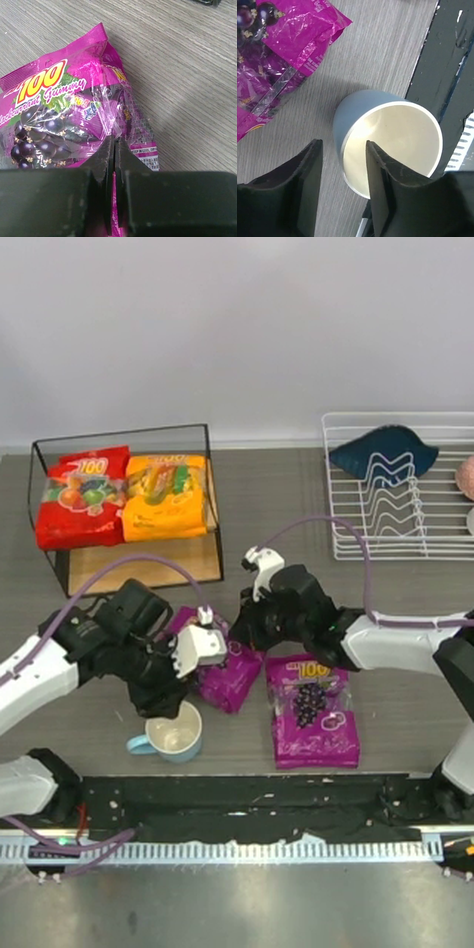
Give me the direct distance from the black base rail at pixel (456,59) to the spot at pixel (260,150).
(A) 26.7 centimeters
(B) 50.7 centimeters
(A) 26.7 centimeters
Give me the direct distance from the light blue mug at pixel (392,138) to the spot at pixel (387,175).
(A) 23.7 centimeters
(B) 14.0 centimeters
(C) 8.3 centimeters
(B) 14.0 centimeters
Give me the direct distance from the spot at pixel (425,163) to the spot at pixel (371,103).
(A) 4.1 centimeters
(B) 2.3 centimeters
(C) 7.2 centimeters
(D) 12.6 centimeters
(C) 7.2 centimeters
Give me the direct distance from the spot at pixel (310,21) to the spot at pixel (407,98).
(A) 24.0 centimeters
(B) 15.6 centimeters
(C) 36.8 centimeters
(B) 15.6 centimeters
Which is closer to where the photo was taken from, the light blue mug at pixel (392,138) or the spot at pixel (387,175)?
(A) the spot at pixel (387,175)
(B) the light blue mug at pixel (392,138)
(A) the spot at pixel (387,175)
